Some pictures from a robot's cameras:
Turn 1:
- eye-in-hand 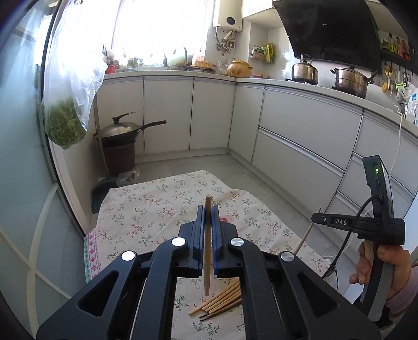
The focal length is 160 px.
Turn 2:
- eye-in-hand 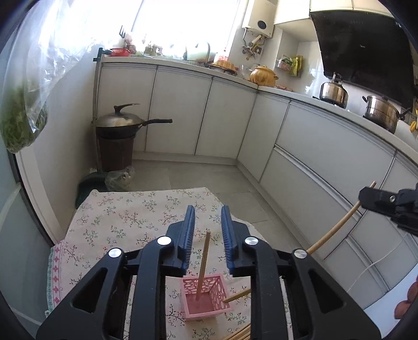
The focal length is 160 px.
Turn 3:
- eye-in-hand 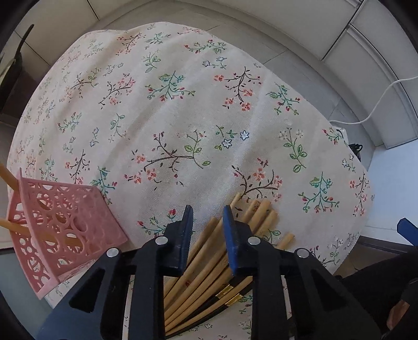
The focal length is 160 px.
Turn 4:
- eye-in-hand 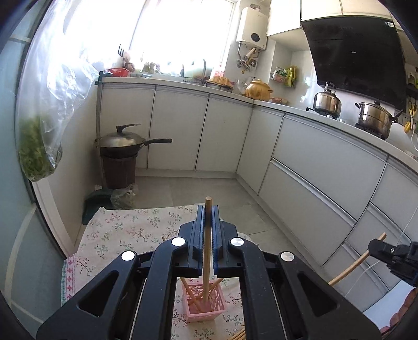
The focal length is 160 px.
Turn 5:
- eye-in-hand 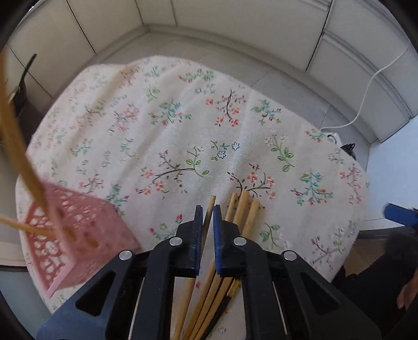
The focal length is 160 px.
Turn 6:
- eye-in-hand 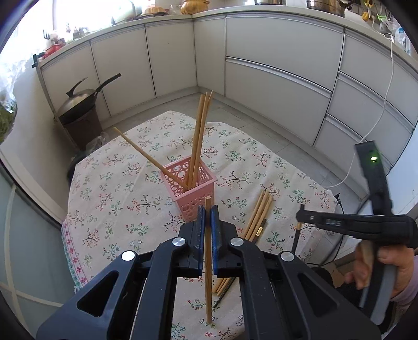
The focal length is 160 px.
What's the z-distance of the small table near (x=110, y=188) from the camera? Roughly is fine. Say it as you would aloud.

Thirty-seven centimetres.

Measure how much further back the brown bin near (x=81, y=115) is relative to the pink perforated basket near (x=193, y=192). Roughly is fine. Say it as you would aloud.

Forty-one centimetres.

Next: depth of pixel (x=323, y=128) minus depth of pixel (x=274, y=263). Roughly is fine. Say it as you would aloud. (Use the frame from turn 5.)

Forty-one centimetres.

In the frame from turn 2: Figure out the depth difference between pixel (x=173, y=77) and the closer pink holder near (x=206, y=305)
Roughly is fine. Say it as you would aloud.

Seventy centimetres.

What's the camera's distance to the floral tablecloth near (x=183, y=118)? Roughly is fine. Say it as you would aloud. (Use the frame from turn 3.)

Fifteen centimetres.

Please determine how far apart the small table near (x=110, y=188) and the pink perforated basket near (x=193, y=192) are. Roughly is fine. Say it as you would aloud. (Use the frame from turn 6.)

Twenty-seven centimetres.

